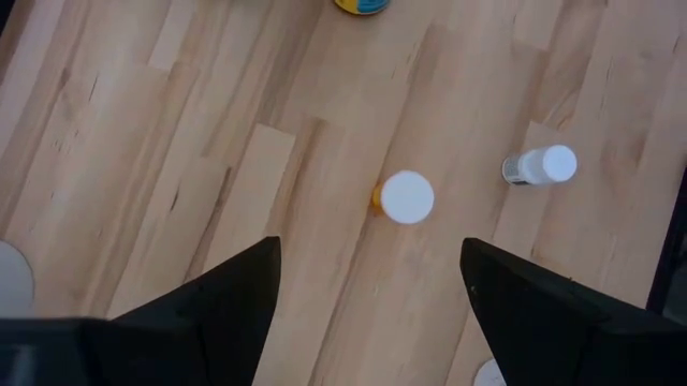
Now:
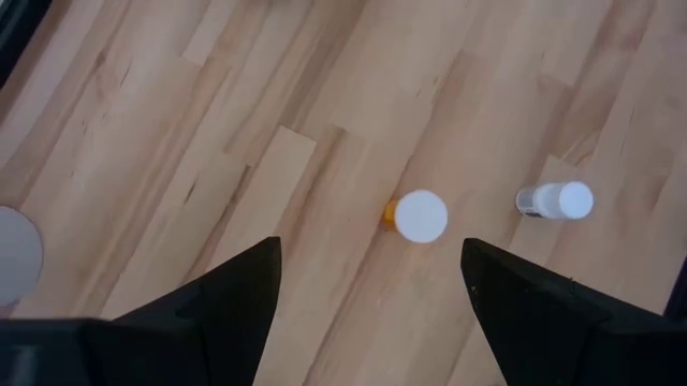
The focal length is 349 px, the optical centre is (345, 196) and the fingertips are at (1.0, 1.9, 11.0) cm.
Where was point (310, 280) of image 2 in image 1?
[306, 275]
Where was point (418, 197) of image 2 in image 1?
[402, 179]
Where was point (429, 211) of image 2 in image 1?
[416, 191]
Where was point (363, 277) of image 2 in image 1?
[357, 266]
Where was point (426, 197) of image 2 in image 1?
[411, 178]
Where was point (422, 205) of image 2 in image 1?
[407, 186]
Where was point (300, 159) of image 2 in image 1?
[280, 155]
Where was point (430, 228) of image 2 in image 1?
[418, 207]
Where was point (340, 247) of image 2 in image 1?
[332, 238]
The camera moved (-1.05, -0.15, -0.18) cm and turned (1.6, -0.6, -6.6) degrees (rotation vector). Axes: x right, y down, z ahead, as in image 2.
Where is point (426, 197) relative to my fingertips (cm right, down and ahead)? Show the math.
In image 1: (411, 178)
Lens distortion: small, but the point shifts too little to triangulate reliably
Depth ≈ 29.6 cm
Right of the camera = (x - centre x) · depth / focal length = (426 - 345) · 29.6 / 349 = 6.9 cm
Down from the camera = (y - centre y) · depth / focal length = (197 - 196) · 29.6 / 349 = 0.1 cm
Offset = (right, down, depth) - fingertips = (6.9, 0.1, 29.6) - (1.0, 1.9, 11.0) = (5.9, -1.8, 18.6) cm
Between the fingers? no
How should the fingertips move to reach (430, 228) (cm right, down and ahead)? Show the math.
In image 1: (418, 207)
Lens distortion: small, but the point shifts too little to triangulate reliably
Depth ≈ 29.5 cm
Right of the camera = (x - centre x) · depth / focal length = (430 - 345) · 29.5 / 349 = 7.2 cm
Down from the camera = (y - centre y) · depth / focal length = (228 - 196) · 29.5 / 349 = 2.7 cm
Offset = (right, down, depth) - fingertips = (7.2, 2.7, 29.5) - (1.0, 1.9, 11.0) = (6.2, 0.8, 18.5) cm
Between the fingers? no
